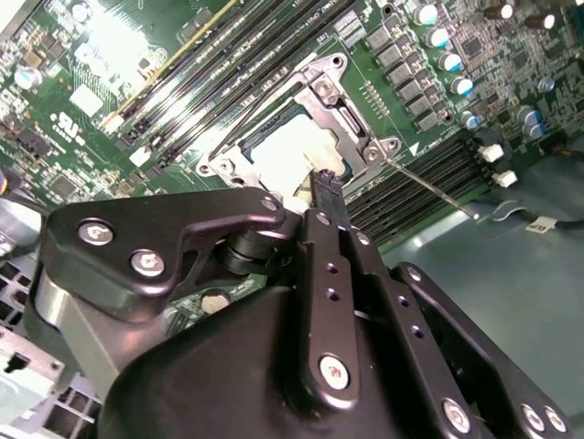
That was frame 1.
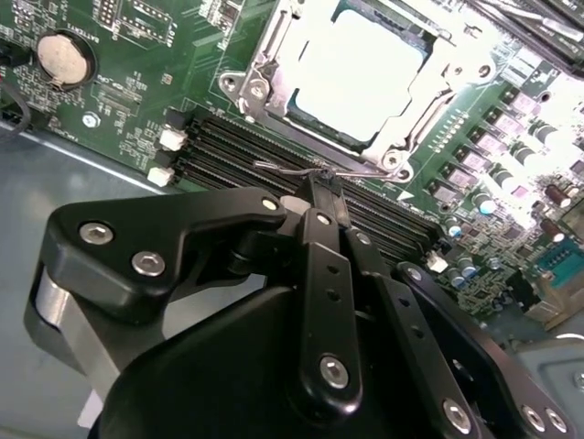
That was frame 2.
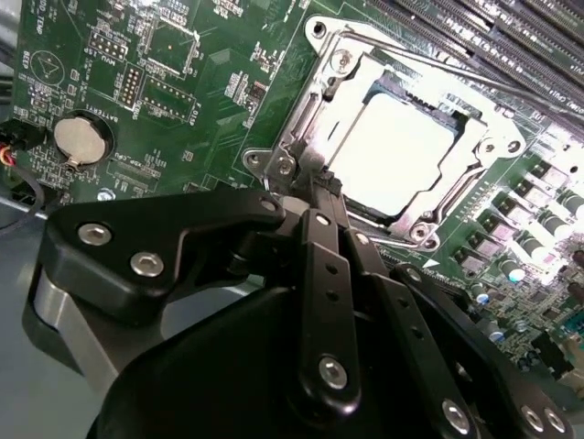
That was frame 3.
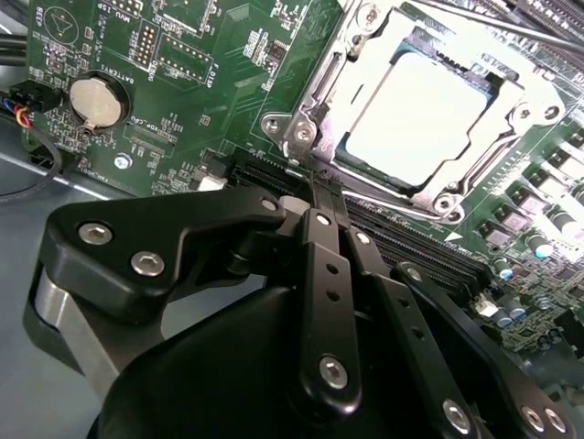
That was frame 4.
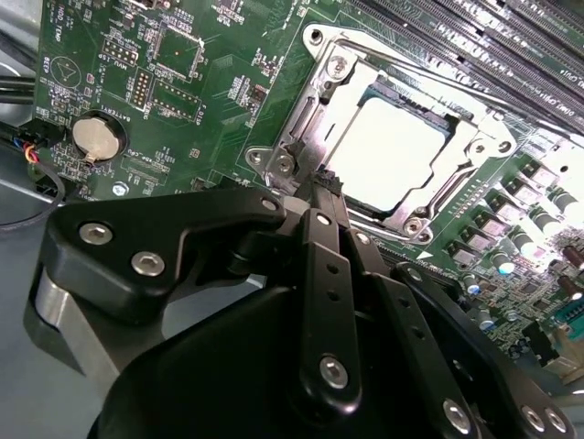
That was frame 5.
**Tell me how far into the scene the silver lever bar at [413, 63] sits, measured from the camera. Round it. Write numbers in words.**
Fourteen centimetres.

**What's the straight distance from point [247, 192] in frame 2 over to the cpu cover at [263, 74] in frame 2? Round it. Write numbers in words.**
Seven centimetres.

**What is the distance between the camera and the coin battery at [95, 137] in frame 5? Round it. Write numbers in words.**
Sixteen centimetres.

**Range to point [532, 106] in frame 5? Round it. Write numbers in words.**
Fourteen centimetres.

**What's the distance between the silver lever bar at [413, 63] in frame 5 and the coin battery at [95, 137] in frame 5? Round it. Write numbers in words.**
Fourteen centimetres.

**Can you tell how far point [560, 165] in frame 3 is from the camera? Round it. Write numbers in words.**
Sixteen centimetres.

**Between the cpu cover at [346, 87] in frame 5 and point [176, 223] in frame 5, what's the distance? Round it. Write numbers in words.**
Nine centimetres.

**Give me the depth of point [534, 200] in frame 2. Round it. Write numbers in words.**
Nineteen centimetres.

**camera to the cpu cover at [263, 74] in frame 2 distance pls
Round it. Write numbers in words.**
Fifteen centimetres.

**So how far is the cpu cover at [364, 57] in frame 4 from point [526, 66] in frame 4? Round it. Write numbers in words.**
Six centimetres.

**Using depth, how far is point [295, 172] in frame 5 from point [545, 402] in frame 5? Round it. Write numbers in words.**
Twelve centimetres.

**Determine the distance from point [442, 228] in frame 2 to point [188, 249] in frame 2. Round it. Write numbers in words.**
Fifteen centimetres.

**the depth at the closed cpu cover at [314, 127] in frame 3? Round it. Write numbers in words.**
Fourteen centimetres.

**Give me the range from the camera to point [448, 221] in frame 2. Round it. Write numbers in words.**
Nineteen centimetres.

